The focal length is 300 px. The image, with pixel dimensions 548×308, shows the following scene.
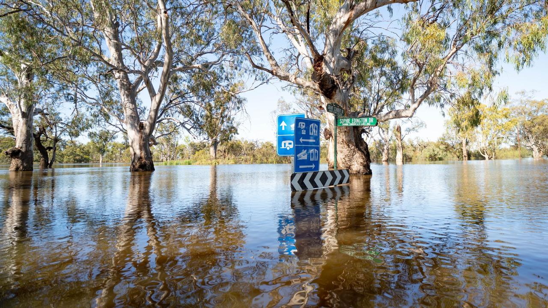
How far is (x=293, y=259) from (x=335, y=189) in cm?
648

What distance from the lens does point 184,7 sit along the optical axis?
16.4m

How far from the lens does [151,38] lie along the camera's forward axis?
1720 cm

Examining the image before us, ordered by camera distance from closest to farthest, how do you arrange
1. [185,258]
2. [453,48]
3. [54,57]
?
[185,258] → [453,48] → [54,57]

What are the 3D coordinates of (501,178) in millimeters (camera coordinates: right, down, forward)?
(8636, 936, 11297)

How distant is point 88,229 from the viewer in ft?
12.5

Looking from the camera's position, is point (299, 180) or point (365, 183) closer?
point (299, 180)

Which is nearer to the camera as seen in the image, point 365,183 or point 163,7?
point 365,183

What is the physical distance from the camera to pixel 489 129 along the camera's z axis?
53.3 m

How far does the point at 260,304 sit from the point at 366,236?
190 cm

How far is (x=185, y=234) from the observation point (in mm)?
3475

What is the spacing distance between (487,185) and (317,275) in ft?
29.4

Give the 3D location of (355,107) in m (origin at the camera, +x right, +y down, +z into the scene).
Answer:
(6.21, -3.52, 22.50)

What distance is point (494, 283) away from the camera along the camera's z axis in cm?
199

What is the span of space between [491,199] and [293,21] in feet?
28.5

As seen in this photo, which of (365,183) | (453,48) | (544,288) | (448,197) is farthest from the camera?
(453,48)

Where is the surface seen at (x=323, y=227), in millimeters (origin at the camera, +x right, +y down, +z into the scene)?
(630, 935, 3783)

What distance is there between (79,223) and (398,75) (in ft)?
59.3

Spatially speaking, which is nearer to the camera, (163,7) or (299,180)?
(299,180)

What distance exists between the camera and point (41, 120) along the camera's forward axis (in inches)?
1183

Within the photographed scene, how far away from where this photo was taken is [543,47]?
37.0 ft

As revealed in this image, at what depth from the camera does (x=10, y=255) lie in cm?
278

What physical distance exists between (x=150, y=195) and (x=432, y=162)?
46.3 metres
